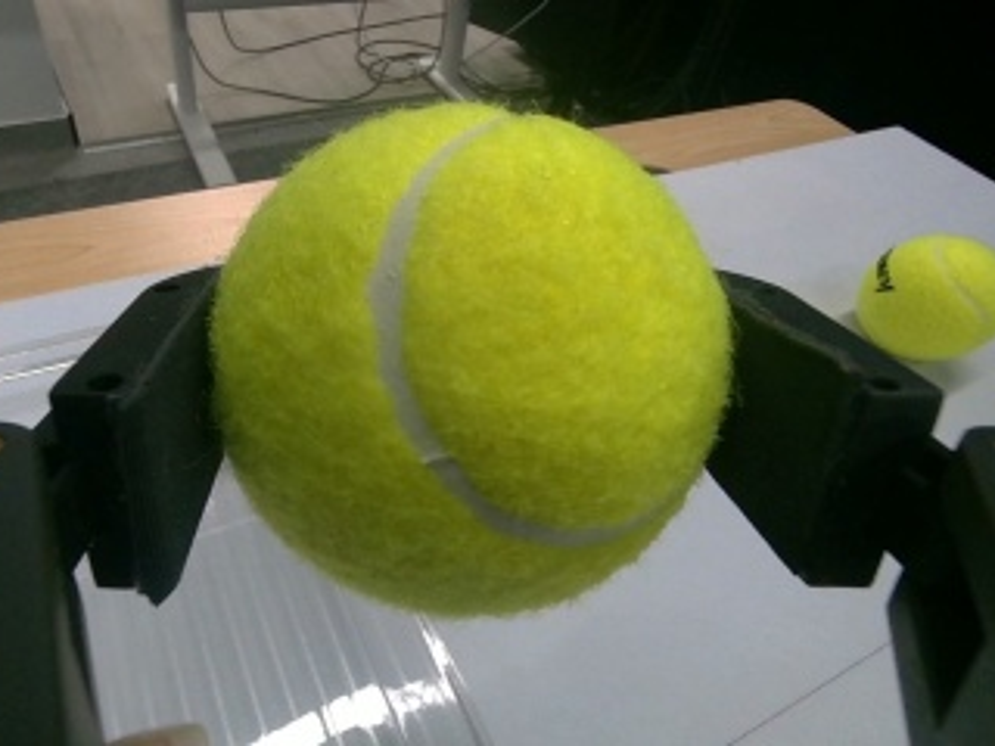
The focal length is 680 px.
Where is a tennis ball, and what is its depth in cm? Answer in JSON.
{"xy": [937, 296], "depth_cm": 33.4}
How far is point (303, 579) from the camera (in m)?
0.243
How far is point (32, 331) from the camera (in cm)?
31.8
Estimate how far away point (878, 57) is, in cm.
111.8
